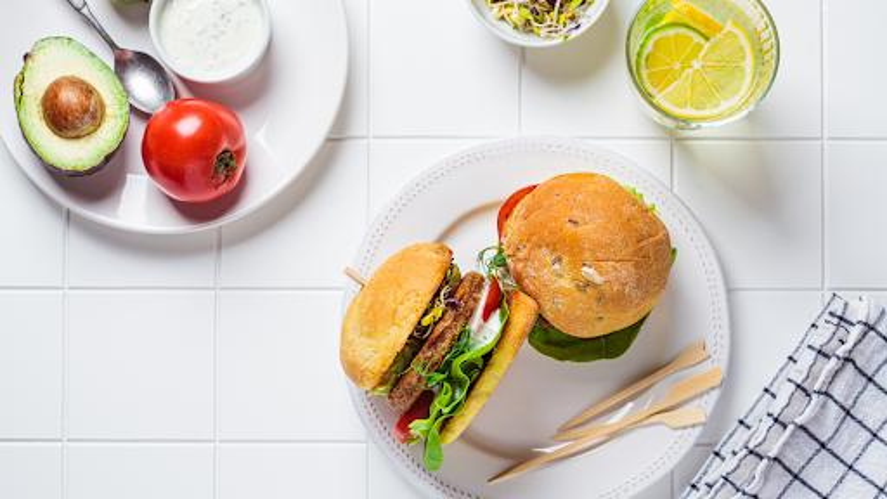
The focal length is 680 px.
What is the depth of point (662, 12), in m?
0.436
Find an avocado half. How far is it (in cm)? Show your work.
Position in the image: (33, 106)
Edges: (45, 38), (94, 172)
Size in the image = sqrt((94 - 45)**2 + (172 - 38)**2) = 143 px
True size ~ 8.9 cm
Distance from the camera = focal length * true size / size in the image = 680 * 8.9 / 143 = 42.3 cm
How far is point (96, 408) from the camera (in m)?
0.487
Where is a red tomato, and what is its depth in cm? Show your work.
Position in the image: (194, 149)
Edges: (155, 113), (233, 187)
Size in the image = sqrt((233 - 155)**2 + (187 - 113)**2) = 108 px
True size ~ 6.7 cm
Distance from the camera = focal length * true size / size in the image = 680 * 6.7 / 108 = 42.2 cm
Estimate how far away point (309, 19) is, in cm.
45.6
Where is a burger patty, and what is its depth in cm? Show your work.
Position in the image: (439, 343)
Edges: (395, 411), (482, 276)
Size in the image = sqrt((482 - 395)**2 + (411 - 276)**2) = 161 px
True size ~ 9.3 cm
Distance from the camera = focal length * true size / size in the image = 680 * 9.3 / 161 = 39.3 cm
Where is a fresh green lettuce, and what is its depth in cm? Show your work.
Position in the image: (453, 395)
Edges: (423, 463), (505, 300)
Size in the image = sqrt((505 - 423)**2 + (463 - 300)**2) = 182 px
True size ~ 10.5 cm
Distance from the camera = focal length * true size / size in the image = 680 * 10.5 / 182 = 39.2 cm
